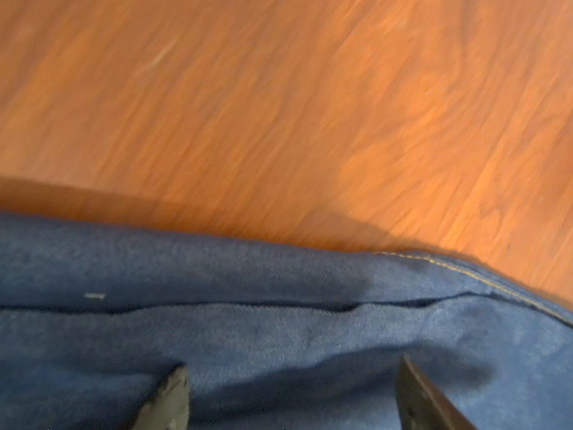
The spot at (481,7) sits 12 cm from the camera.
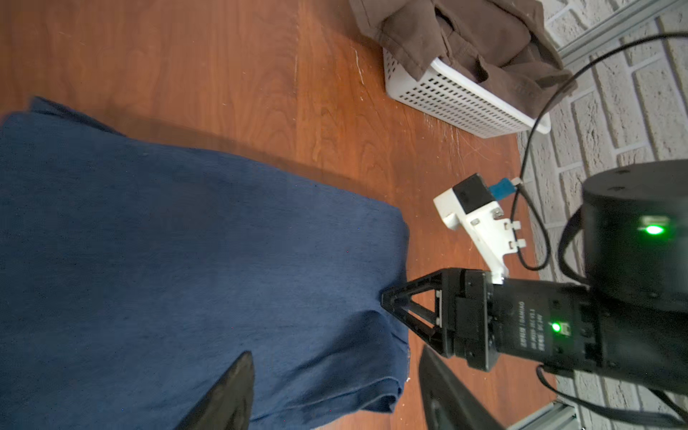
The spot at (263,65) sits 29 cm from the camera.
